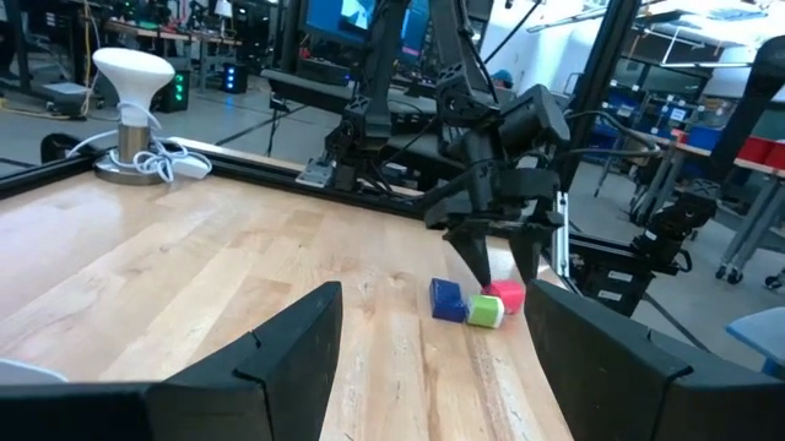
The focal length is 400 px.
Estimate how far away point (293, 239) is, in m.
0.524
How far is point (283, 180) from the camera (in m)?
0.678
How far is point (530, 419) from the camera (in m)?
0.325
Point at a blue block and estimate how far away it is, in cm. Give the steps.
Position in the image: (448, 306)
Edge pixels: (430, 297), (464, 303)
Size in the image = sqrt((464 - 430)^2 + (303 - 297)^2) = 35 px
Actual size ≈ 3.7 cm
Depth = focal length * actual size / size in the image = 400 * 3.7 / 35 = 42.3 cm
